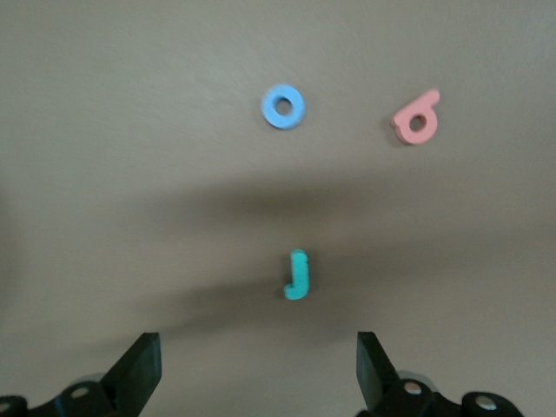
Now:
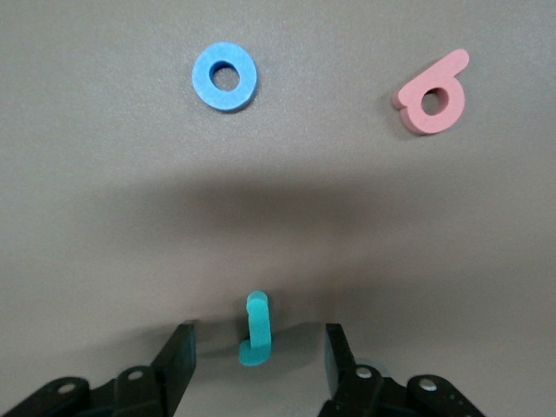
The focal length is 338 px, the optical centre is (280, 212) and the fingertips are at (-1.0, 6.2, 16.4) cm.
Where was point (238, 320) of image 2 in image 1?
[283, 269]
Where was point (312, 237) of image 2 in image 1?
[335, 213]
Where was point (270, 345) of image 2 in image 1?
[307, 285]
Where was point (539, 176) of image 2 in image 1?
[489, 172]
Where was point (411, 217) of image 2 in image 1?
[402, 200]
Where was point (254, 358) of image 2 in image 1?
[297, 294]
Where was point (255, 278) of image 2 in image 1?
[296, 240]
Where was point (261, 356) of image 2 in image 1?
[301, 293]
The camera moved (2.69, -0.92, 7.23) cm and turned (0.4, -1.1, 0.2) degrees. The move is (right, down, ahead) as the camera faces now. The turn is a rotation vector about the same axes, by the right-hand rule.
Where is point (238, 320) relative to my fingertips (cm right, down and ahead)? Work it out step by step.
Same point in image 1: (283, 269)
Lens distortion: small
Corrected for the turn = (283, 269) rotated by (-0.4, 1.1, -0.2) degrees = (290, 271)
Shift in x = 290 − 238 = 52 px
Pixels from centre = 290 − 280 = 10 px
Depth = (focal length × move right − pixels from centre × move ahead) / shift = (338 × 2.69 − 10 × 7.23) / 52 = (909.22 − 72.3) / 52 = 836.92 / 52 = 16.1 cm
Right of the camera = (x − centre x) × depth / focal length = (238 − 280) × 16.1 / 338 = -2.0 cm
Down from the camera = (y − centre y) × depth / focal length = (320 − 212) × 16.1 / 338 = 5.1 cm
Offset = (right, down, depth) − fingertips = (-2.0, 5.1, 16.1) − (-1.0, 6.2, 16.4) = (-1.0, -1.1, -0.3) cm
Would closing now pinch that exact spot? maybe
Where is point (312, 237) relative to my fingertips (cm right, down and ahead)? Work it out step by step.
Same point in image 1: (335, 213)
Lens distortion: small
Corrected for the turn = (335, 213) rotated by (-0.4, 1.1, -0.2) degrees = (342, 215)
Shift in x = 342 − 312 = 30 px
Pixels from centre = 342 − 280 = 62 px
Depth = (focal length × move right − pixels from centre × move ahead) / shift = (338 × 2.69 − 62 × 7.23) / 30 = (909.22 − 448.26) / 30 = 460.96 / 30 = 15.4 cm
Right of the camera = (x − centre x) × depth / focal length = (312 − 280) × 15.4 / 338 = 1.5 cm
Down from the camera = (y − centre y) × depth / focal length = (237 − 212) × 15.4 / 338 = 1.1 cm
Offset = (right, down, depth) − fingertips = (1.5, 1.1, 15.4) − (-1.0, 6.2, 16.4) = (2.5, -5.1, -1.0) cm
Would closing now pinch that exact spot? no
